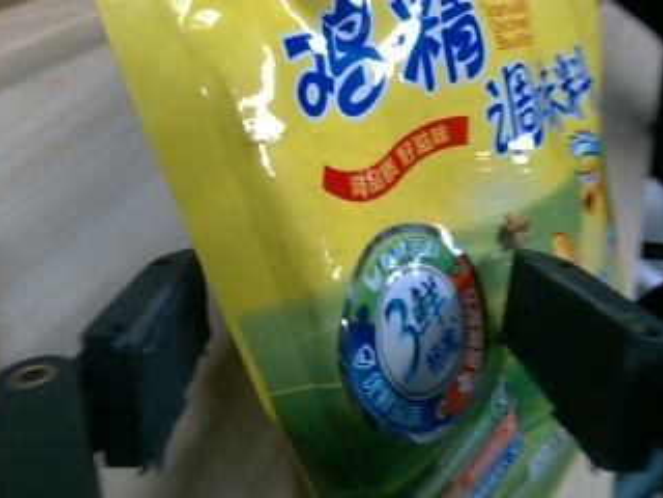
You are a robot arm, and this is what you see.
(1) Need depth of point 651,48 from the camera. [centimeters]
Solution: approx. 40.3 centimeters
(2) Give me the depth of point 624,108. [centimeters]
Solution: approx. 31.7 centimeters
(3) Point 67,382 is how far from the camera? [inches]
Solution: approx. 2.3 inches
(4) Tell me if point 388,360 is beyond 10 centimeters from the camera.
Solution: no
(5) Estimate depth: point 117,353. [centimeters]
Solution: approx. 6.2 centimeters
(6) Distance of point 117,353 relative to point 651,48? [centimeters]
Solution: approx. 50.0 centimeters
